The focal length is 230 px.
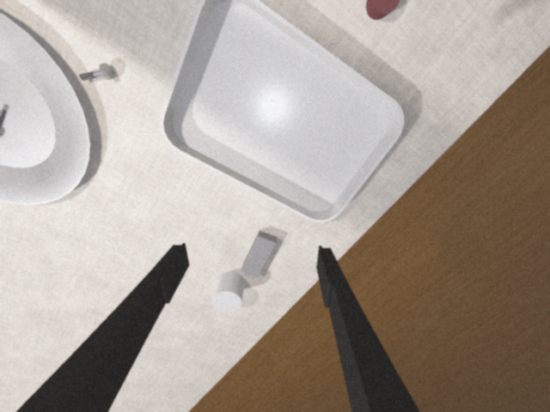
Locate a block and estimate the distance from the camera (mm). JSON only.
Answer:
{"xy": [259, 254], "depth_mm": 413}

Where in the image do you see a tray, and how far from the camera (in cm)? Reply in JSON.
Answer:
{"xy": [276, 110], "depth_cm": 32.8}

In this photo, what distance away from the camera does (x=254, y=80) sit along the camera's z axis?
1.023ft

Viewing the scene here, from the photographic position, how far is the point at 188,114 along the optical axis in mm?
329

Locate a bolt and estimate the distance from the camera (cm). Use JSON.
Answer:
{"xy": [98, 73], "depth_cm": 29.6}

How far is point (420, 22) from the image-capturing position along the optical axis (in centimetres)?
29.1

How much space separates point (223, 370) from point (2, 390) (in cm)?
60.0

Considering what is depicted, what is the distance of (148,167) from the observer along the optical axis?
36.4 centimetres

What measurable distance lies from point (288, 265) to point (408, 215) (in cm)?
108.2

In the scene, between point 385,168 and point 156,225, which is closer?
point 385,168

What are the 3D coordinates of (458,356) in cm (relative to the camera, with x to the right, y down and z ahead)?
(145.9, 120.0, 181.7)

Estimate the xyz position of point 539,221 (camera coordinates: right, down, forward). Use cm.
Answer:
(150.2, 9.0, 129.9)

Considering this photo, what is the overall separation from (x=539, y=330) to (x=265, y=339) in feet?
6.667

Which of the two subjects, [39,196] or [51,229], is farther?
[51,229]

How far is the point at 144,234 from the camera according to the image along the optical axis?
16.37 inches

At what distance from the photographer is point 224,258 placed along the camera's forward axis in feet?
1.451

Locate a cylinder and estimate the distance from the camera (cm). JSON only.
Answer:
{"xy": [380, 8], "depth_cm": 26.6}

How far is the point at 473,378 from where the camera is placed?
76.94 inches

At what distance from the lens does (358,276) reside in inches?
56.92

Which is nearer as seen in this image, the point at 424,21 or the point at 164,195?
the point at 424,21

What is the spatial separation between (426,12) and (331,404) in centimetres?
275.4
